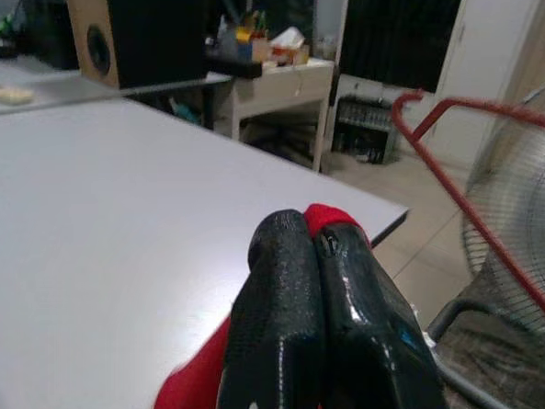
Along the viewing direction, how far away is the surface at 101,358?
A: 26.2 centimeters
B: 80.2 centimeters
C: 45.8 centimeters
A

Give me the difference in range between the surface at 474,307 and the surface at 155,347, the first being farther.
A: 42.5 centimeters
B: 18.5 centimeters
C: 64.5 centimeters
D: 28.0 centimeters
A

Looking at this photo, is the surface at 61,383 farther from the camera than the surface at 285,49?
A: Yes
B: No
B

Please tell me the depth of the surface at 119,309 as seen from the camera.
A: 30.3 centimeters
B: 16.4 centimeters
A

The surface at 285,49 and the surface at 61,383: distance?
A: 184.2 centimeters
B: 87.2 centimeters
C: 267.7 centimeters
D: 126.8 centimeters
D

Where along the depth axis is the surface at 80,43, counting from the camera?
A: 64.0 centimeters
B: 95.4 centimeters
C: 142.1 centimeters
B

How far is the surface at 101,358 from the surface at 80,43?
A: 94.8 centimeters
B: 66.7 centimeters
A

